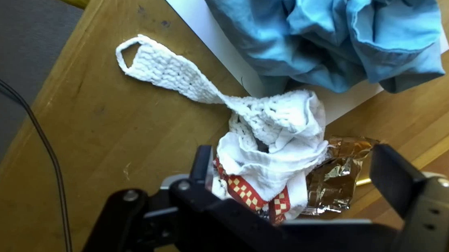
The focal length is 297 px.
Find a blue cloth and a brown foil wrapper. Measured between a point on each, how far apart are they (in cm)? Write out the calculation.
Blue cloth: at (321, 28), depth ≈ 22.9 cm
Brown foil wrapper: at (333, 182), depth ≈ 44.2 cm
Difference across the image ≈ 18.2 cm
Depth difference = 44.2 − 22.9 = 21.3 cm
Straight-line distance = √(difference across the image² + depth difference²) = √(18.2² + 21.3²) = 28.0 cm
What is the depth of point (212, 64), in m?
0.327
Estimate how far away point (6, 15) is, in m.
1.013
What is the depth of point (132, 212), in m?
0.097
